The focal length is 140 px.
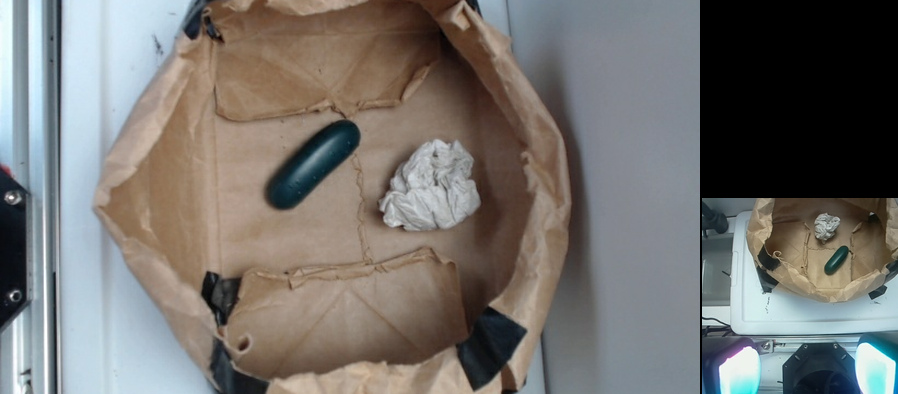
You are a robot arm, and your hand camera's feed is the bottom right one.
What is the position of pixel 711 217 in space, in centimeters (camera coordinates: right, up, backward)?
(-20.6, 18.3, -29.5)

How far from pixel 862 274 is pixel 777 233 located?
0.699ft

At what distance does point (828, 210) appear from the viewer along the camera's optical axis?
0.972ft

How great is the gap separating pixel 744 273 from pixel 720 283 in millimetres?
136

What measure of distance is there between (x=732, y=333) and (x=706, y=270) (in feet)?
0.743

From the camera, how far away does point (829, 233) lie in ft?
0.937

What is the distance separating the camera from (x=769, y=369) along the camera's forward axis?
28.7 cm

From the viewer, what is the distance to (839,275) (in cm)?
29.8

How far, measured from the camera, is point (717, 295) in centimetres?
38.6

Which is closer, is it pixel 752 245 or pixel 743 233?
pixel 752 245

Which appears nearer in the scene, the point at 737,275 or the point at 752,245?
the point at 752,245

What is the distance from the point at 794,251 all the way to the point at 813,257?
0.150 ft

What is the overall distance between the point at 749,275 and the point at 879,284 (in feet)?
0.859

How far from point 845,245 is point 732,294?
0.280 meters

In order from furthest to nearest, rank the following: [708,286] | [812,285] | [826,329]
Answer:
[708,286]
[826,329]
[812,285]

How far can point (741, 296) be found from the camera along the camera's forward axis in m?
0.306

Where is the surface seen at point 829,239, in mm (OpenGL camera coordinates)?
(68, 132, -308)

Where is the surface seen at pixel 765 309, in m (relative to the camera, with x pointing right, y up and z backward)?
(-0.076, -0.030, -0.299)

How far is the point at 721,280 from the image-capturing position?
0.395 m

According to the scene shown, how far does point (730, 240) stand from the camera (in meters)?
0.350

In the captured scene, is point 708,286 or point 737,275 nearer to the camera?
point 737,275

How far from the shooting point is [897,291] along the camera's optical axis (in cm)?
28.6

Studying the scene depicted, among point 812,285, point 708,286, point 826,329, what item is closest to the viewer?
point 812,285
